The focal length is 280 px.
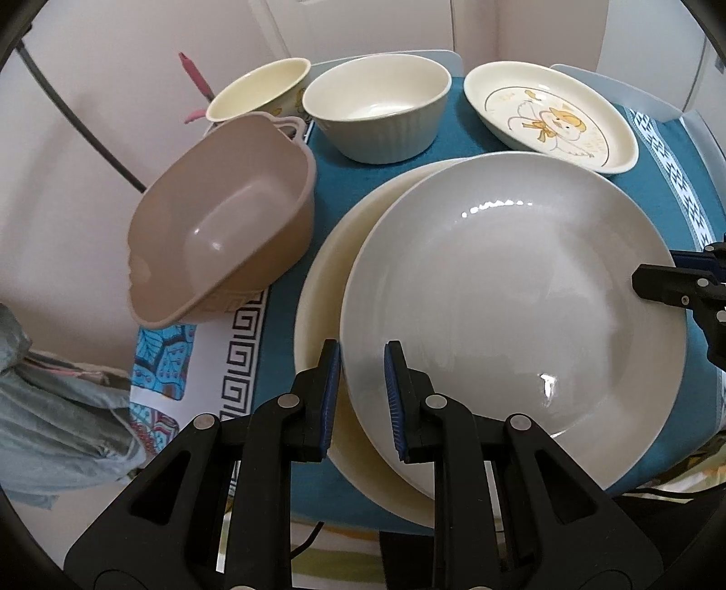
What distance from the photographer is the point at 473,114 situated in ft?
0.639

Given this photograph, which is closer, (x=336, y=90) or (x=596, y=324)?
(x=596, y=324)

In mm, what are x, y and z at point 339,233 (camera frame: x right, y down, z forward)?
(-12, -25, 140)

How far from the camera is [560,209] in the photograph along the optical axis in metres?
0.129

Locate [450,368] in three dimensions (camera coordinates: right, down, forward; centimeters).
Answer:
(4.1, 4.0, 12.0)

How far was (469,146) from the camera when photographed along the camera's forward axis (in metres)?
0.180

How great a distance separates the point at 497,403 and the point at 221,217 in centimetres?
22.5

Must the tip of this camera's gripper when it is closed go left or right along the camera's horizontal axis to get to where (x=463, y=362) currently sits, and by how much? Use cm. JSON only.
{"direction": "right", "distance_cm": 4.7}

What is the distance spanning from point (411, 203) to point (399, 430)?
9.7 cm

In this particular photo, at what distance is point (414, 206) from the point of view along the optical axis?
12.7cm

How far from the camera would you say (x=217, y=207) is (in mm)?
201

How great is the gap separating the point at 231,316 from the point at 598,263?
0.760 ft

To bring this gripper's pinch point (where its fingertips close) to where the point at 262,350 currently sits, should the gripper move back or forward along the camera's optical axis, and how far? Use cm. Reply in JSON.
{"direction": "forward", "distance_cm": 2.7}

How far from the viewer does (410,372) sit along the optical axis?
0.090 m

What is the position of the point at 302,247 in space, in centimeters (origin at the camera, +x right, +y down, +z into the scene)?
(-3.4, -1.9, 15.3)

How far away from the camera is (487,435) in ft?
0.207

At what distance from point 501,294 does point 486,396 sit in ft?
0.168

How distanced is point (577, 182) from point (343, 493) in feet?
0.686

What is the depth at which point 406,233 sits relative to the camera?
0.130 meters

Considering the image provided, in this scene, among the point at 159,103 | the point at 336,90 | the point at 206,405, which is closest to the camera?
the point at 206,405

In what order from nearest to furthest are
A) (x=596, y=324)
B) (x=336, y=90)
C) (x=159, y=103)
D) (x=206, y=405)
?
1. (x=596, y=324)
2. (x=206, y=405)
3. (x=336, y=90)
4. (x=159, y=103)

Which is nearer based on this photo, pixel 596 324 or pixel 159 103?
pixel 596 324

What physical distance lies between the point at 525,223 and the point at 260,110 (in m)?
0.198

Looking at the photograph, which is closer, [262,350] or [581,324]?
[581,324]

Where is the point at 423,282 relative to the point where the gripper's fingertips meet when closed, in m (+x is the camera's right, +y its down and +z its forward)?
(0.029, -0.035, 0.003)

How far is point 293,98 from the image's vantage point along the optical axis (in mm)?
182

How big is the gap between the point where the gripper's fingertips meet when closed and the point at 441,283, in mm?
52
